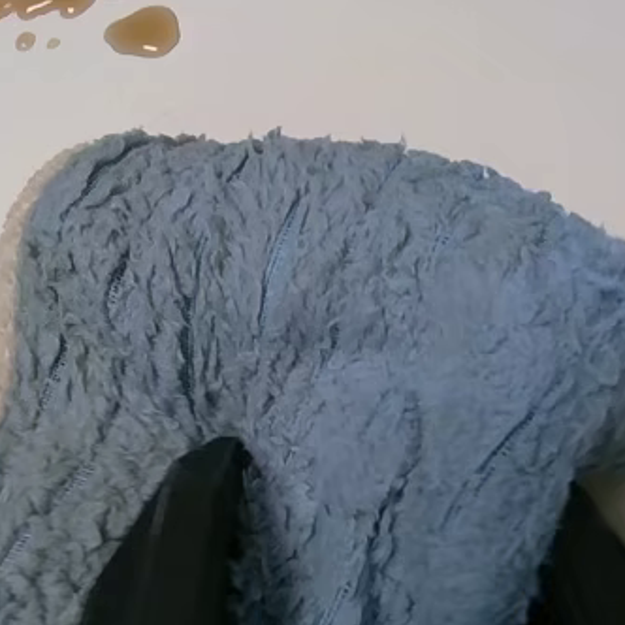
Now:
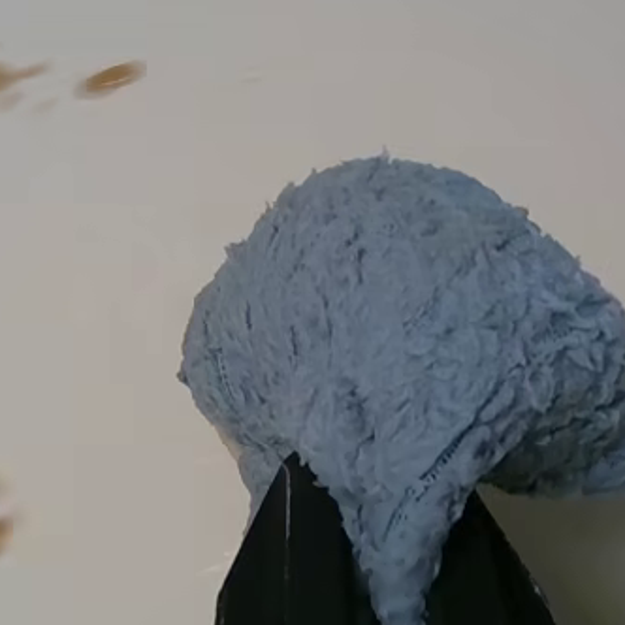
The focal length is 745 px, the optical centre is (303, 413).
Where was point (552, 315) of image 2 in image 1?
moved
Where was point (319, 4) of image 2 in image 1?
out of view
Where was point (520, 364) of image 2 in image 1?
moved
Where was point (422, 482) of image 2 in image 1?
moved
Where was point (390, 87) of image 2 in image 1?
out of view
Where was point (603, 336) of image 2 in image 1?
moved
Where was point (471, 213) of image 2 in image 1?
moved
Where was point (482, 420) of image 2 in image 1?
moved
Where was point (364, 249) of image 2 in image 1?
moved
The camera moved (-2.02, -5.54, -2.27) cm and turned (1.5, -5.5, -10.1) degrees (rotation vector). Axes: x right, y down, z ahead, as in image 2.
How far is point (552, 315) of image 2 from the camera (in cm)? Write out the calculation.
Match in image 1: it moved, so can't triangulate
Estimated depth ≈ 9.2 cm
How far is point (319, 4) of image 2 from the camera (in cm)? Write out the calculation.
Match in image 1: out of view, so can't triangulate
Estimated depth ≈ 22.1 cm
